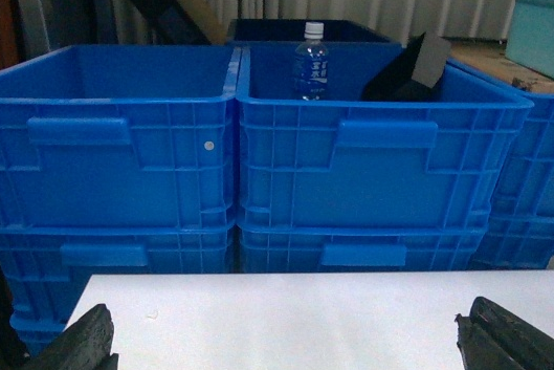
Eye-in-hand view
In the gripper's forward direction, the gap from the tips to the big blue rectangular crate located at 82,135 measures 347 mm.
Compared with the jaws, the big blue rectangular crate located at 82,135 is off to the left.
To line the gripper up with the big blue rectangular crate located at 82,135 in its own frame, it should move 184 mm to the left and 72 mm down.
